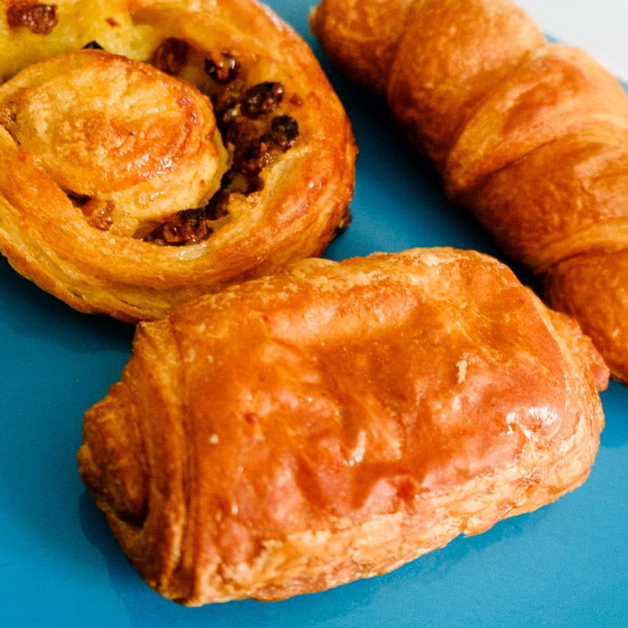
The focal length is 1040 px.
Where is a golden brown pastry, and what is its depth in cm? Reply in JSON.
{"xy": [338, 422], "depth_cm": 23.8}
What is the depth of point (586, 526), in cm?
29.4
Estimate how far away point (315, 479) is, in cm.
23.3
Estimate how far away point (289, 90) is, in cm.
30.3
